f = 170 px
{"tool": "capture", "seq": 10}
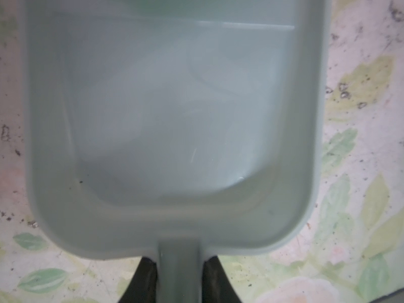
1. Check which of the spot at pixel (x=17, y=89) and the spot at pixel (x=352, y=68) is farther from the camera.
The spot at pixel (x=352, y=68)
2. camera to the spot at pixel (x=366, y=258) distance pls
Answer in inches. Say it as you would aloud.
Seven inches
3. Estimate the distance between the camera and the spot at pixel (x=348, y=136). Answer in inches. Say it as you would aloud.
Five inches
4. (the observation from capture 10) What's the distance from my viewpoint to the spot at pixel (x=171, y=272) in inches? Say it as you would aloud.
Three inches
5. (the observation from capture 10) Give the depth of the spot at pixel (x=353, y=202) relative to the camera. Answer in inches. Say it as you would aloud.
Six inches
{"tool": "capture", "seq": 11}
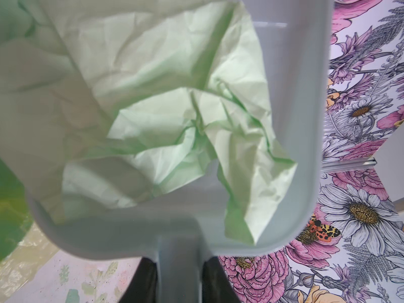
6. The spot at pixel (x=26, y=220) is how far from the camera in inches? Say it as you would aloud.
Four inches
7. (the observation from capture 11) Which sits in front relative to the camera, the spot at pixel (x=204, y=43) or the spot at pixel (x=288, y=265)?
The spot at pixel (x=204, y=43)
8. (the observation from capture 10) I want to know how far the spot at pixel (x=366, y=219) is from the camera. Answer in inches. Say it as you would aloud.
Six inches
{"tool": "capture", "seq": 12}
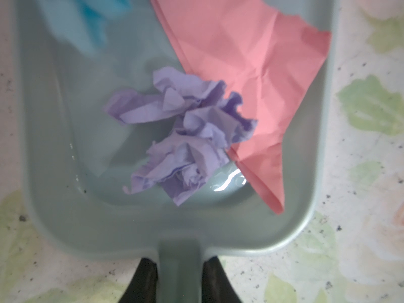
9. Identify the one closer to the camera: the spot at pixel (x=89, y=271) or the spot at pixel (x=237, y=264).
The spot at pixel (x=89, y=271)
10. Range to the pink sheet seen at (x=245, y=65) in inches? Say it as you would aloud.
Three inches
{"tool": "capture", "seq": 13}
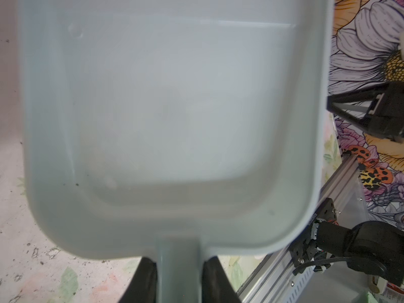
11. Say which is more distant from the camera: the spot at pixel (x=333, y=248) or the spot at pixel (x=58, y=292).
The spot at pixel (x=333, y=248)
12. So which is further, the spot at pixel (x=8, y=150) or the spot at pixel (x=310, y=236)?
The spot at pixel (x=310, y=236)
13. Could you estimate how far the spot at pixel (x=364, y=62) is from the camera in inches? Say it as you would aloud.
Twenty inches
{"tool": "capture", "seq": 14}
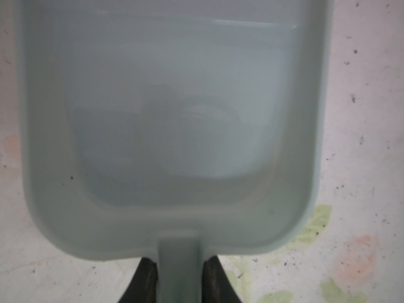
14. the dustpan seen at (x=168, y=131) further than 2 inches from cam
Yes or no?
Yes
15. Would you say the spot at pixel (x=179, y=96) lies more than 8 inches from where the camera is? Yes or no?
No
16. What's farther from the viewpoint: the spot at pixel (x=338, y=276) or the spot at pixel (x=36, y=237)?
The spot at pixel (x=338, y=276)
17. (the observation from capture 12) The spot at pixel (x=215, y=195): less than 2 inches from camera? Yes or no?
No
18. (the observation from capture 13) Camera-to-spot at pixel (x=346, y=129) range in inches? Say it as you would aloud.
Twenty-four inches
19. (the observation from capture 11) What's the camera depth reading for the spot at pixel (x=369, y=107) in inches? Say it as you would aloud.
Twenty-four inches
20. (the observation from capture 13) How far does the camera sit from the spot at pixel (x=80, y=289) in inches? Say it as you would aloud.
Seven inches
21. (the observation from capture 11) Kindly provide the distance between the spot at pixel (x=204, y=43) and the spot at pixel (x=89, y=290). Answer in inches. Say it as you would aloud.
Twenty-two inches
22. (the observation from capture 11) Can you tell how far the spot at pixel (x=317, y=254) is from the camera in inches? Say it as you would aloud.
Thirty-three inches
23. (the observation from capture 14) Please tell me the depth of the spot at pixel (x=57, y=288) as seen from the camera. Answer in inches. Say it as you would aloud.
Four inches
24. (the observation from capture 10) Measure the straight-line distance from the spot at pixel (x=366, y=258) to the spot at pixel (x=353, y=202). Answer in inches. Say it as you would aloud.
Two inches
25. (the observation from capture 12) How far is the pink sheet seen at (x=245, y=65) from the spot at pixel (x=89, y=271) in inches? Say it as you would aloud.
Five inches
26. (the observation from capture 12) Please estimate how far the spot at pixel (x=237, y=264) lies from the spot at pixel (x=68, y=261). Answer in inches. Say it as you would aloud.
Four inches
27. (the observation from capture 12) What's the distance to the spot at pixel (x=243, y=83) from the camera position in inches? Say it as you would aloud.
Three inches
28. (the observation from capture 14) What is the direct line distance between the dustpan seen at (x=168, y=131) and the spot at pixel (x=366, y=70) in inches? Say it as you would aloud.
Six inches
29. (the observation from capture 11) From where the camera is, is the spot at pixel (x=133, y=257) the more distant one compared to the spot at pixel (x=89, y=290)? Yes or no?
No
